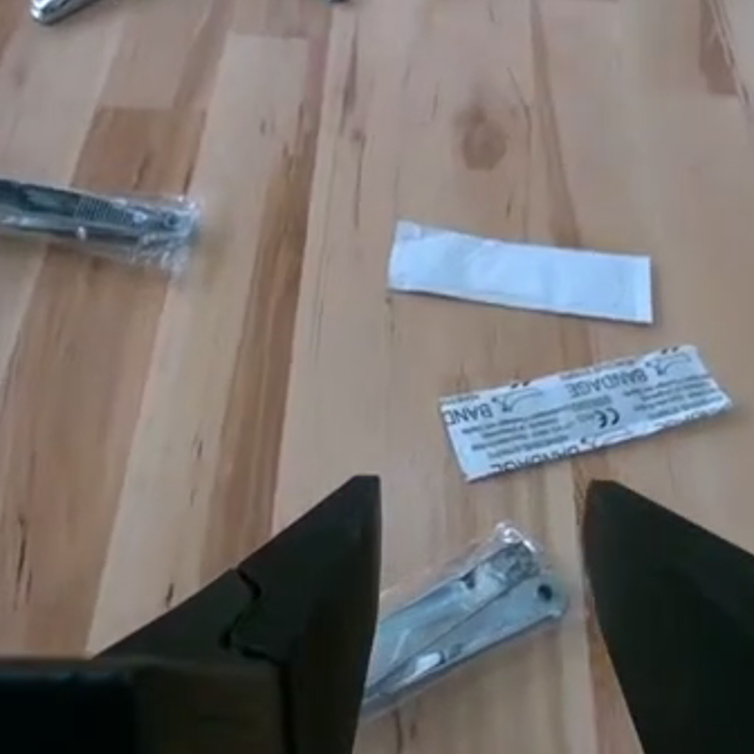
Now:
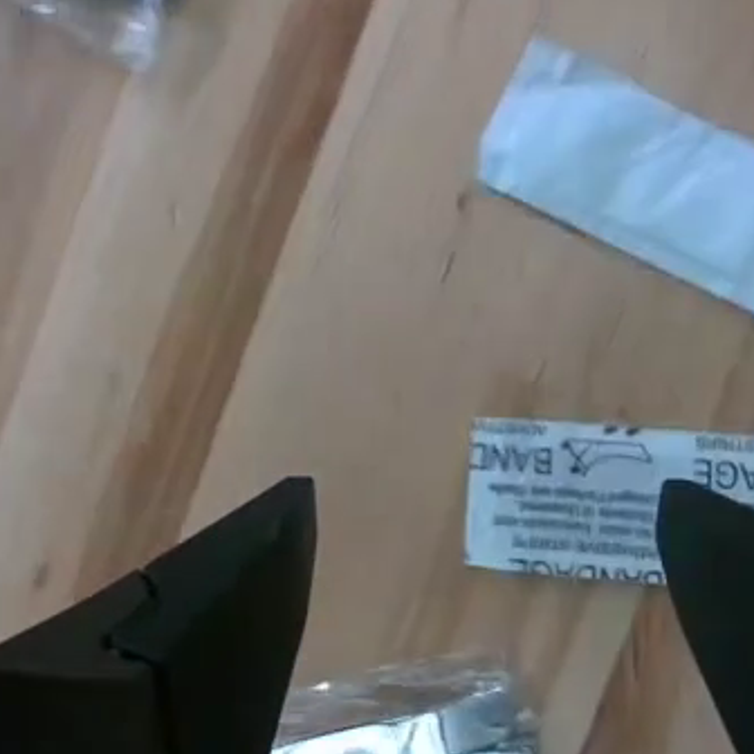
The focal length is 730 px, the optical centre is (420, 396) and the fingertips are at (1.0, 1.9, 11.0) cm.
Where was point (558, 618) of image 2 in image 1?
[531, 491]
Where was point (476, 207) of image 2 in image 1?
[397, 301]
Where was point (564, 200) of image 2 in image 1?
[443, 286]
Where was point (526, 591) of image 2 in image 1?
[506, 482]
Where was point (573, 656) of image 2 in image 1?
[550, 508]
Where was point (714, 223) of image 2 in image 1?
[521, 279]
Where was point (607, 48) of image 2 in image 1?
[435, 219]
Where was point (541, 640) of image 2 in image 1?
[527, 507]
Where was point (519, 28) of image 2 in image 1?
[390, 218]
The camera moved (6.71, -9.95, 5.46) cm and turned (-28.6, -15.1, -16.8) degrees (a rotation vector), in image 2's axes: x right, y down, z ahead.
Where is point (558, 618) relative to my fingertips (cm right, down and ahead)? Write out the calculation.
Match in image 1: (531, 491)
Lens distortion: small
Corrected for the turn = (531, 491) rotated by (28.6, 15.1, 16.8) degrees = (775, 175)
Shift in y = 175 - 618 = -443 px
Pixels from centre = 175 - 396 = -221 px
Depth = (focal length * move down - pixels from centre * move ahead) / shift = (730 * (-9.95) - (-221) * 5.46) / (-443) = (-7263.5 - (-1206.66)) / (-443) = -6056.84 / (-443) = 13.7 cm
Right of the camera = (x - centre x) * depth / focal length = (558 - 420) * 13.7 / 730 = 2.6 cm
Down from the camera = (y - centre y) * depth / focal length = (618 - 396) * 13.7 / 730 = 4.2 cm
From the fingertips = (right, down, depth) - fingertips = (2.6, 4.2, 13.7) - (1.0, 1.9, 11.0) = (1.6, 2.3, 2.7) cm
Would the fingertips close on that exact spot? no
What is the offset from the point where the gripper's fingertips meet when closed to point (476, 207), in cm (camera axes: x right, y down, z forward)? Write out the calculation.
Match in image 1: (397, 301)
Lens distortion: small
Corrected for the turn = (397, 301) rotated by (28.6, 15.1, 16.8) degrees = (713, -113)
Shift in y = -113 - 207 = -320 px
Pixels from centre = -113 - 396 = -509 px
Depth = (focal length * move down - pixels from centre * move ahead) / shift = (730 * (-9.95) - (-509) * 5.46) / (-320) = (-7263.5 - (-2779.14)) / (-320) = -4484.36 / (-320) = 14.0 cm
Right of the camera = (x - centre x) * depth / focal length = (476 - 420) * 14.0 / 730 = 1.1 cm
Down from the camera = (y - centre y) * depth / focal length = (207 - 396) * 14.0 / 730 = -3.6 cm
From the fingertips = (right, down, depth) - fingertips = (1.1, -3.6, 14.0) - (1.0, 1.9, 11.0) = (0.1, -5.5, 3.0) cm
Would the fingertips close on that exact spot? no
